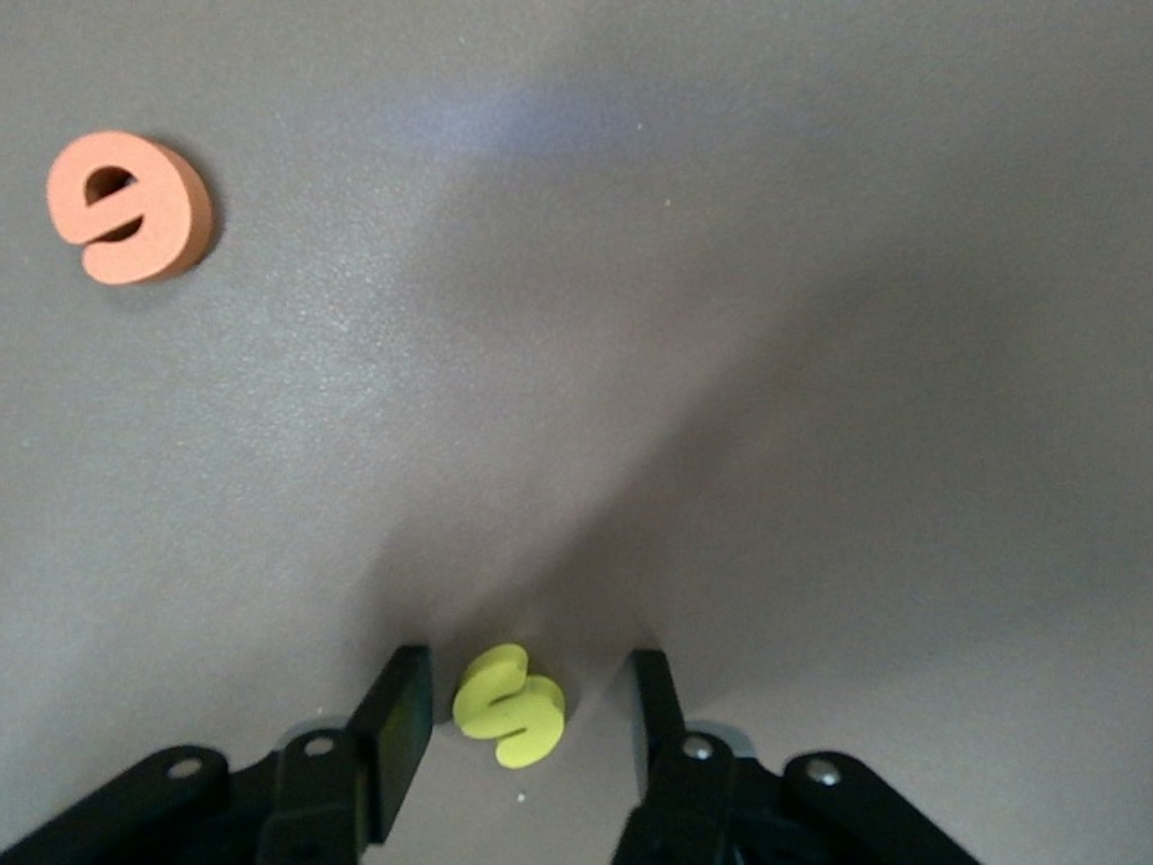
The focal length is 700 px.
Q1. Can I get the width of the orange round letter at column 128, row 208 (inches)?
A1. 1.1 in

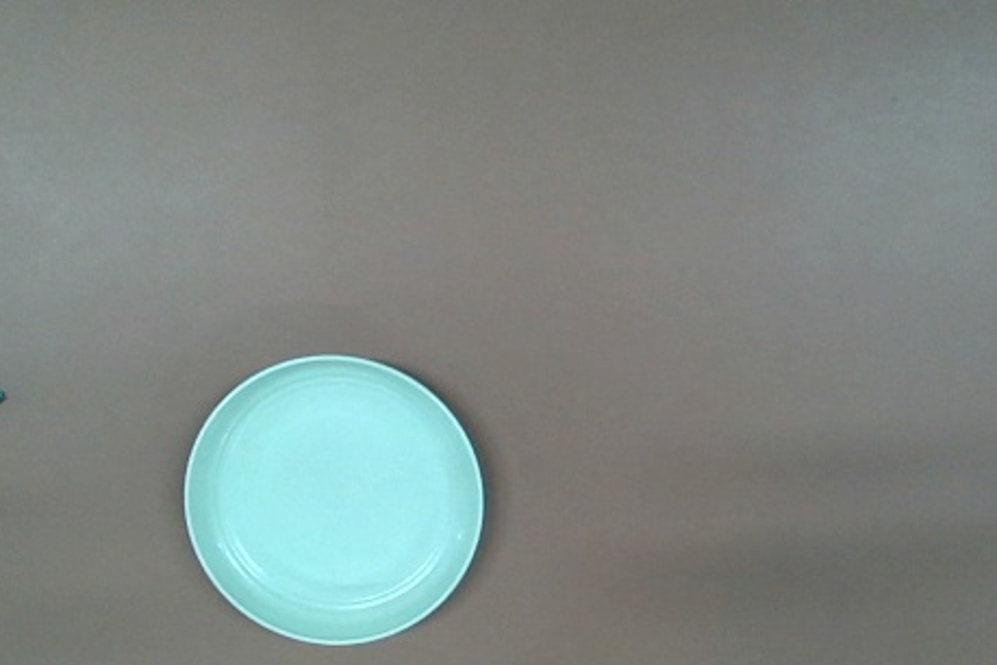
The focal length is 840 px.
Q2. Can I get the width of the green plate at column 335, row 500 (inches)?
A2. 7.9 in

